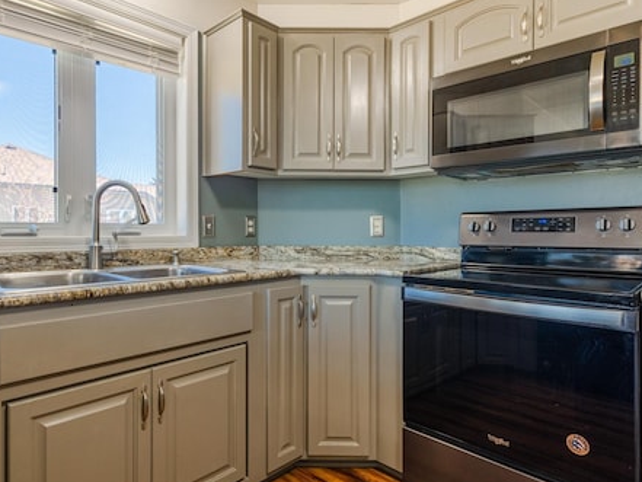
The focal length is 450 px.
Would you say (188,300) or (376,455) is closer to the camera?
(188,300)

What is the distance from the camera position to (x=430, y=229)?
96.2 inches

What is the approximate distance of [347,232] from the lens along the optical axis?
2556 millimetres

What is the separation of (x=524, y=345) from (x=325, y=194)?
4.54 ft

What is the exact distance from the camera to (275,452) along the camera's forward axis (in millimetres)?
1871

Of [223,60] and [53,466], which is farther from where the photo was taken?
[223,60]

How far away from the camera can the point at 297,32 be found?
7.37ft

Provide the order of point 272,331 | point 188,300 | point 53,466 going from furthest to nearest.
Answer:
point 272,331, point 188,300, point 53,466

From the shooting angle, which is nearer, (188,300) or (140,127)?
(188,300)

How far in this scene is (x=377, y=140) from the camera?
226 centimetres

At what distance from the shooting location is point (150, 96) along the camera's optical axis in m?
2.20

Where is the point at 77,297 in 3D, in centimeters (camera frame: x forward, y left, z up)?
(125, 68, -16)

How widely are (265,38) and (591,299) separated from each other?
1.81 metres

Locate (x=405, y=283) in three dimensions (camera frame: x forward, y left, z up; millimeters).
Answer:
(1821, -342, -170)

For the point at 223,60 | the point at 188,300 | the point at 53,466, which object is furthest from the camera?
the point at 223,60

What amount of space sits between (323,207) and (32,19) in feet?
5.16

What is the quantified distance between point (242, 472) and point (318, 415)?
0.39 metres

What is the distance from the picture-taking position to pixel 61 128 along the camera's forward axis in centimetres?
187

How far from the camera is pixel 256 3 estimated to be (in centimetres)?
256

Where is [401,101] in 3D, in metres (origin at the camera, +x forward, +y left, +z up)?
(2.20, -0.40, 0.69)

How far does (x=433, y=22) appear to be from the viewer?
2.06m

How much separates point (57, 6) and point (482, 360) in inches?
84.9

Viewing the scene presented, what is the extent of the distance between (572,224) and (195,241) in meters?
1.75
